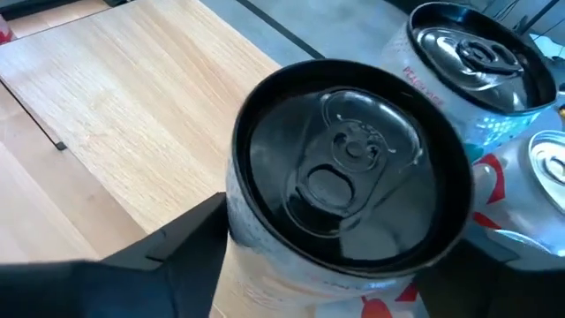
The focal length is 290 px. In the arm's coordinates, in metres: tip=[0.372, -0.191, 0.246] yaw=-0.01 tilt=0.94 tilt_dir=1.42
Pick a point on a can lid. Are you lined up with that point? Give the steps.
Can lid: pixel (353, 177)
Going straight down, the gripper lands at: (308, 206)
Offset right in the picture ≈ 0.001 m
Offset up in the picture ≈ -0.007 m, after correcting for the viewing angle (in raw pixels, the point is above the landing spot)
Picture right, in the arm's axes = (cos(yaw), sin(yaw)) = (cos(-0.01), sin(-0.01)) = (1.000, -0.010)
Picture up, in the arm's axes = (-sin(yaw), cos(yaw)) = (0.010, 1.000)
Move = offset right * picture right + offset up * picture up = 0.001 * (1.000, -0.010) + (-0.007) * (0.010, 1.000) = (0.001, -0.007) m
New position = tip + move = (0.372, -0.191) + (0.001, -0.007) = (0.373, -0.198) m
Length of the move = sqrt(0.001^2 + (-0.007)^2) = 0.007 m
Lined up (within 0.02 m)? 0.007 < 0.02, so yes
